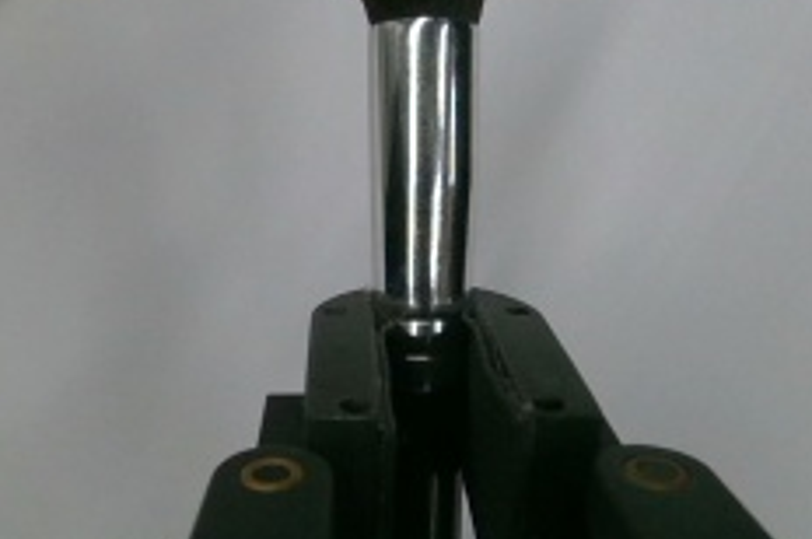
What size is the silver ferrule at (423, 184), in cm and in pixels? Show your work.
True size ≈ 3.3 cm
Edges: (423, 19), (423, 334)
Size in the image = 334 - 19 = 315 px
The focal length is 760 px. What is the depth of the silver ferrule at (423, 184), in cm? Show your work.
Distance = focal length · true size / size in the image = 760 · 3.3 / 315 = 8.0 cm
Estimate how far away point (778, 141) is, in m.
0.17
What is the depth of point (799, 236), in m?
0.16
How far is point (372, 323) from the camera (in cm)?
8.8
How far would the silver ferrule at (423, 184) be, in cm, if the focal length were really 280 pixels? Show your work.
Distance = focal length · true size / size in the image = 280 · 3.3 / 315 = 2.9 cm
